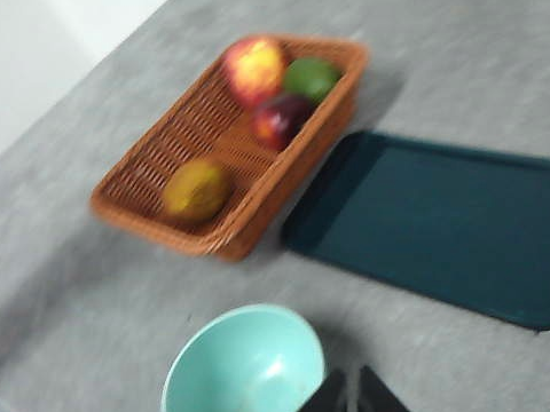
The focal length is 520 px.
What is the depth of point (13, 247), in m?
0.615
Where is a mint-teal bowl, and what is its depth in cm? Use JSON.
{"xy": [243, 383], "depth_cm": 41.4}
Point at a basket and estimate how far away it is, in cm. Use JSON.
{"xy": [158, 159], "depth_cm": 57.3}
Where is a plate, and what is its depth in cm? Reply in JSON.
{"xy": [455, 222], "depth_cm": 45.0}
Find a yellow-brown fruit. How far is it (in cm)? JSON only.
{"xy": [197, 190], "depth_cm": 50.0}
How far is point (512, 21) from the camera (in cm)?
59.1
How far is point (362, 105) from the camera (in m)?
0.583
